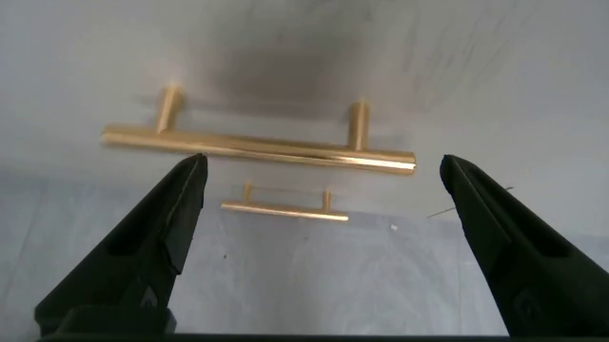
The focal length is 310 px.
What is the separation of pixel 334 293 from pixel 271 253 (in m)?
0.13

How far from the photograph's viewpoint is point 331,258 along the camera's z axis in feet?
1.83

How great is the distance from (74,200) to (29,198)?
0.297 ft

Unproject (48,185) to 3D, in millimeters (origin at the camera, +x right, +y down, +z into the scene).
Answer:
(-495, 33, 604)

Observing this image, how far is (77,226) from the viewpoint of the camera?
583 millimetres

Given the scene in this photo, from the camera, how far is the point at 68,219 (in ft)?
1.93

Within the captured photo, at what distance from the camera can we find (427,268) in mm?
557

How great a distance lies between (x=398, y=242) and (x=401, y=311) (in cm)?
11.6

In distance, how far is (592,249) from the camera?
566mm

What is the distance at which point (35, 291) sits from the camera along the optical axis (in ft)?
1.81

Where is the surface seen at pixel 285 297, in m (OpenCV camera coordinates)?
(-0.029, 0.223, 0.539)

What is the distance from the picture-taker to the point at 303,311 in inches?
21.02

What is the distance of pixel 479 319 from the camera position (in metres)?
0.54

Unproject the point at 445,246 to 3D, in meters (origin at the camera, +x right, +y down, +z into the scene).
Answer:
(0.261, 0.142, 0.568)

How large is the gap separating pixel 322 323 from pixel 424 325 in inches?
6.90

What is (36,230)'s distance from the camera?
0.58m

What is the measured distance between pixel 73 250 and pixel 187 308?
0.24m

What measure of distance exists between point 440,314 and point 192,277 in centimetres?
43.4
